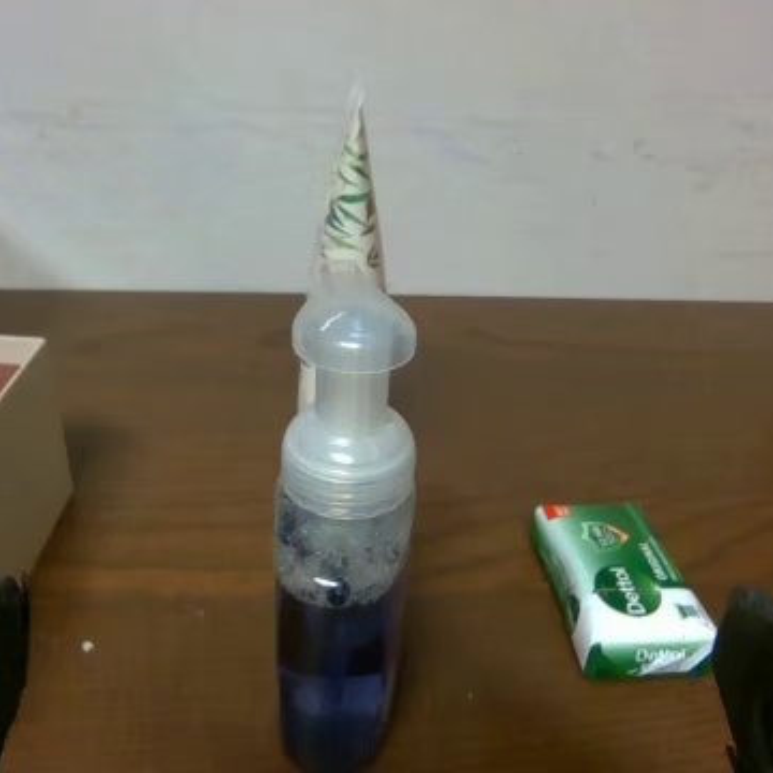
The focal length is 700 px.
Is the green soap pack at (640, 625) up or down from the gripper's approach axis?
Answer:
Shift down.
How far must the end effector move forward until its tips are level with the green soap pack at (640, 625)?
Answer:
I'd say 0.144m.
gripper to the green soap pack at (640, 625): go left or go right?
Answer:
It's right for the green soap pack at (640, 625).
